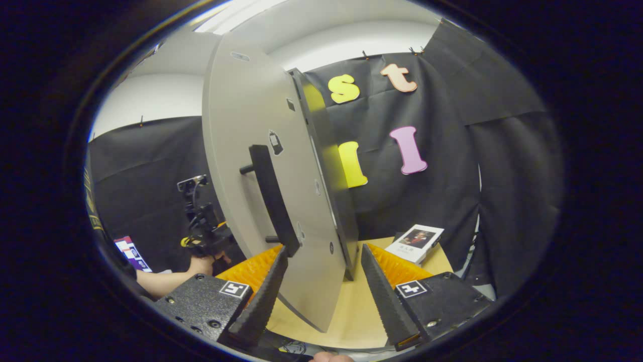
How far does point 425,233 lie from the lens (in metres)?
0.565

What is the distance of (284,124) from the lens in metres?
0.294

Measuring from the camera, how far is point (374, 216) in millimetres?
922

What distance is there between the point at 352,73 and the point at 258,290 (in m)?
1.191

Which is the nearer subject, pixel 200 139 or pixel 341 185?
pixel 341 185

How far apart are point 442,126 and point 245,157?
1.006 metres

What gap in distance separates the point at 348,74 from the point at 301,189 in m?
1.004

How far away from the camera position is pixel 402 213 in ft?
2.854

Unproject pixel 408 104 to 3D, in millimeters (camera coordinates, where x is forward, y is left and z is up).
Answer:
(741, -504, 534)

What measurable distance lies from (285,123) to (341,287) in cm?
64.3

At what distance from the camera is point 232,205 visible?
138 millimetres

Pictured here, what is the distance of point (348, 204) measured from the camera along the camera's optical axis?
0.678m

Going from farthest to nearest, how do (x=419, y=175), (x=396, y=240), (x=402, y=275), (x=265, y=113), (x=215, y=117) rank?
(x=419, y=175)
(x=396, y=240)
(x=265, y=113)
(x=215, y=117)
(x=402, y=275)

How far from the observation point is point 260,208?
17.8 centimetres

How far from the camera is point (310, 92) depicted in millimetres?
489

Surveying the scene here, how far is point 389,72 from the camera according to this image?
718 mm

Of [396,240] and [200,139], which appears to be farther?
[200,139]

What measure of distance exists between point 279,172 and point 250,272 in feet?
0.576

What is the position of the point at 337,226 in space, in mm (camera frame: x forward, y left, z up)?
(473, -45, -143)

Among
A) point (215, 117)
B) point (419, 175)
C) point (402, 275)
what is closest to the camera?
point (402, 275)

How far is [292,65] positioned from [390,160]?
3.694 ft

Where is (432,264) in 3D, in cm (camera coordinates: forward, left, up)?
(46.5, -44.6, -36.5)

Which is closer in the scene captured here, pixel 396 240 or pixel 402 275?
pixel 402 275
